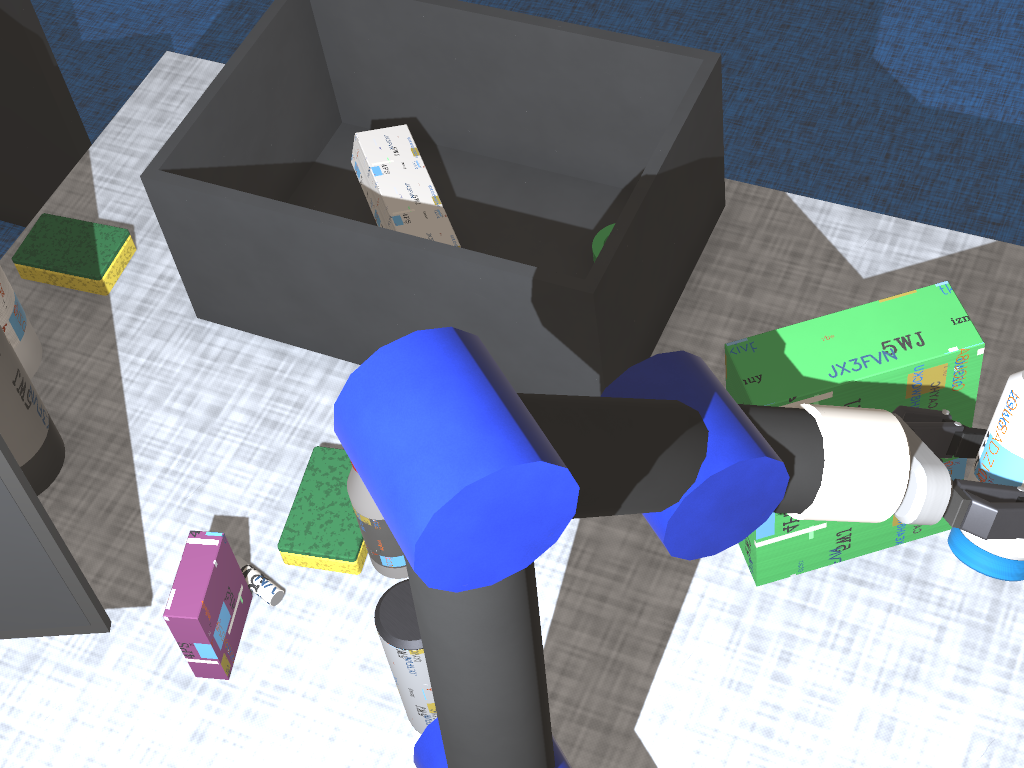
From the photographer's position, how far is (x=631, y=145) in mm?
1439

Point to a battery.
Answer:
(260, 583)

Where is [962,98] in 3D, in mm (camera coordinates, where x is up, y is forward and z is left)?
(450, 2699, -710)

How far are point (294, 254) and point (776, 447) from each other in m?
0.508

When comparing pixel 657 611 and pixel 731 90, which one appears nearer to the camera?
pixel 657 611

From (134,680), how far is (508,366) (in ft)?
1.185

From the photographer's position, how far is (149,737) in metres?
1.213

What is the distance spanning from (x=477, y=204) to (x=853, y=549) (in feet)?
1.552

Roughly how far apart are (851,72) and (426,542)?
221.2 centimetres

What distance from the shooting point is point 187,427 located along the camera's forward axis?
1383 mm

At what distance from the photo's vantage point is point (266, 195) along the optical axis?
4.882 ft

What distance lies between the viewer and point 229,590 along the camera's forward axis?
4.017 ft

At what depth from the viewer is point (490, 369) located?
0.748 metres

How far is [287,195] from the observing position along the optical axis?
152.2 centimetres

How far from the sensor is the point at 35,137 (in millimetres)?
2541

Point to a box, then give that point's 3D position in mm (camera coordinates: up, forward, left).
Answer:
[208, 605], at (-153, 1184, 210)

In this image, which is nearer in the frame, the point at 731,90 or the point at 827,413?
the point at 827,413

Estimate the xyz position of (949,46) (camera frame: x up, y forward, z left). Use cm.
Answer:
(54.7, 277.6, -70.9)

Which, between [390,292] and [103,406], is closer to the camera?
[390,292]
